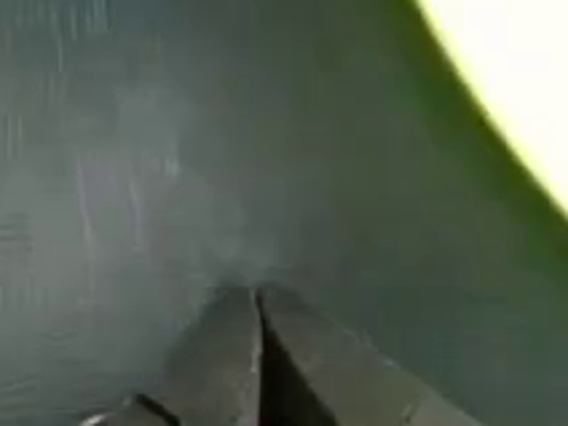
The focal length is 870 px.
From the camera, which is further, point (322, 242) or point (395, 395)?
point (322, 242)

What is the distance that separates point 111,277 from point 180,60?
0.035 m

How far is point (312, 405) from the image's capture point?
0.259 ft

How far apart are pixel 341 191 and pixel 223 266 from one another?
21 millimetres

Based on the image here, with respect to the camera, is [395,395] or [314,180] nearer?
[395,395]

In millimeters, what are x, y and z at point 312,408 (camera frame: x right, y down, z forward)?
(2, 17, 79)

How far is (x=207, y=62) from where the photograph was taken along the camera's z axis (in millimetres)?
134

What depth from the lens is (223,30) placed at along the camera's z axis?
0.443 ft

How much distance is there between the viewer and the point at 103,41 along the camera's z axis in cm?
13.3

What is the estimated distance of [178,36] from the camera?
134 mm

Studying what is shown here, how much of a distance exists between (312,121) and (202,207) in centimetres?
2.1

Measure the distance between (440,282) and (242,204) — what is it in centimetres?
3.1

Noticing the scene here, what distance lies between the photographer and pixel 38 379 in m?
0.127

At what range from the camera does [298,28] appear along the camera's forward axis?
13.6 centimetres

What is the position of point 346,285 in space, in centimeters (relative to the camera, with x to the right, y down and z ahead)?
(0.9, 1.1, 13.2)

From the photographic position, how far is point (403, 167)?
0.135m

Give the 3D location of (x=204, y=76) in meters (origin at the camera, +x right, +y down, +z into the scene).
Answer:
(-0.013, -0.021, 0.134)

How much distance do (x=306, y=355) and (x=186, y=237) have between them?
4.9 centimetres

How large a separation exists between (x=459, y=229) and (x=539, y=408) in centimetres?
2.8

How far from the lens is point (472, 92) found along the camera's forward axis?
0.448ft
